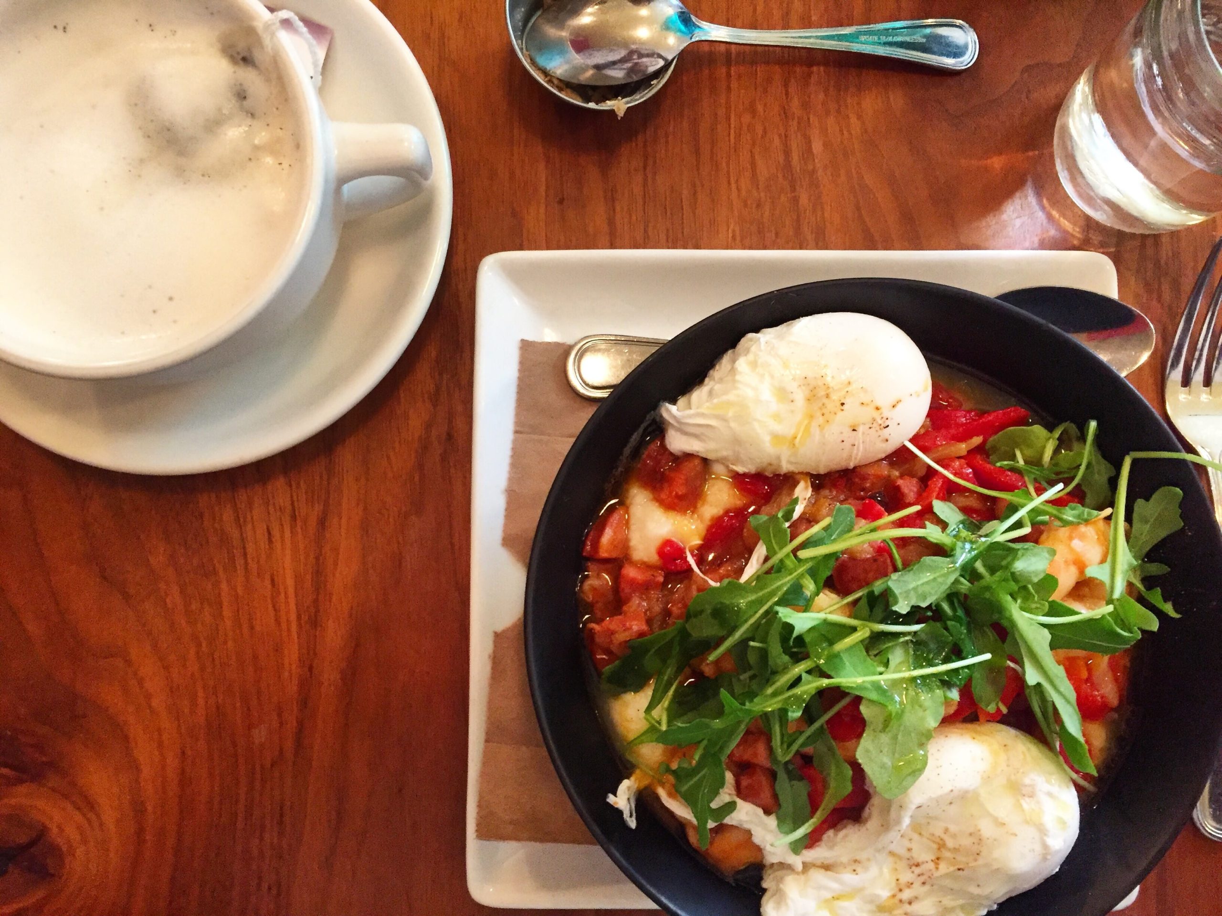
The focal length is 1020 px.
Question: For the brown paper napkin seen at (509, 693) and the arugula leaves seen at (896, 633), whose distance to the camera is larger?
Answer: the brown paper napkin

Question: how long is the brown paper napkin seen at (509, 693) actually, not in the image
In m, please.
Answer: 0.15 metres

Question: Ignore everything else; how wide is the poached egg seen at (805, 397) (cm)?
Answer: 4 centimetres

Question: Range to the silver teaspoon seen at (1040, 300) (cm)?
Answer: 32 centimetres

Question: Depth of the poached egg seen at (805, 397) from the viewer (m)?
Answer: 0.29 metres

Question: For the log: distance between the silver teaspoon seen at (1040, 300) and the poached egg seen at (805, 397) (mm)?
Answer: 93 millimetres

